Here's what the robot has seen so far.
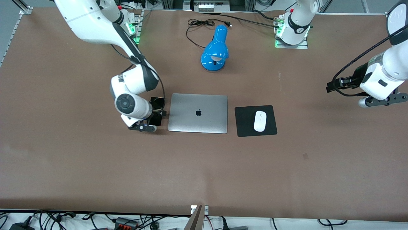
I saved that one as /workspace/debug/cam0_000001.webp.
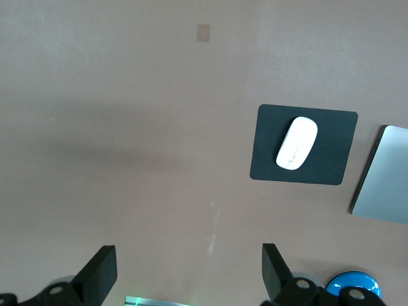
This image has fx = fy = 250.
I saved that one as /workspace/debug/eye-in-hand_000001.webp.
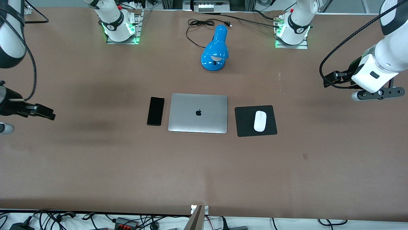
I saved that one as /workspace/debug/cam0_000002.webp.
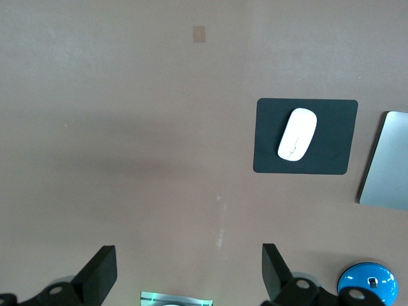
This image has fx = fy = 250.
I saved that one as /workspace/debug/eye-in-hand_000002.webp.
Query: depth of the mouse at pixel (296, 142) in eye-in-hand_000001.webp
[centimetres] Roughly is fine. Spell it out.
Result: Fifty centimetres.
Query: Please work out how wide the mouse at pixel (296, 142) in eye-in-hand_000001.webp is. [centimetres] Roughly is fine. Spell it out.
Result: Six centimetres.
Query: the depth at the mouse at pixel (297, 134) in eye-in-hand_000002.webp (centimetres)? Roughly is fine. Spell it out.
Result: Fifty centimetres.
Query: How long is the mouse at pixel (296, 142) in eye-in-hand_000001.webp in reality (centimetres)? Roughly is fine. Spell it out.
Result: Eleven centimetres.
